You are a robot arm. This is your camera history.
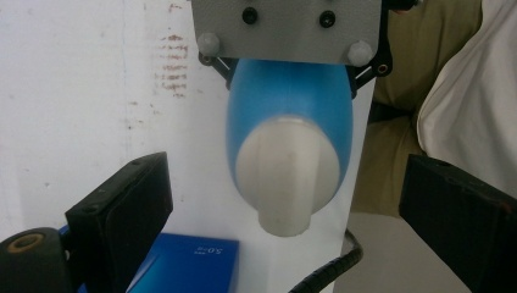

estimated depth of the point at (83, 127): 341 mm
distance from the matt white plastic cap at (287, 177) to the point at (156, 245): 313 mm
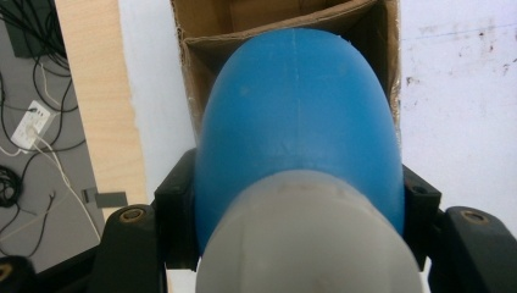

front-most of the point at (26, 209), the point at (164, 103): The point at (164, 103)
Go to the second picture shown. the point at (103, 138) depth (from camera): 340 mm
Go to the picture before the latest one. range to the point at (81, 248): 62 mm
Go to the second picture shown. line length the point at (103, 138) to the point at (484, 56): 437 mm
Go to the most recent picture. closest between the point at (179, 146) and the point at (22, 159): The point at (179, 146)
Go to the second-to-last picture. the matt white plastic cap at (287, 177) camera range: 91 mm
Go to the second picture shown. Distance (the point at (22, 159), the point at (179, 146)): 1217 mm
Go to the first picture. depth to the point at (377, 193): 441 mm
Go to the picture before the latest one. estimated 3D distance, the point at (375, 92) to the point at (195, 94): 312 mm
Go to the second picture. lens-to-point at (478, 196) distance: 284 mm
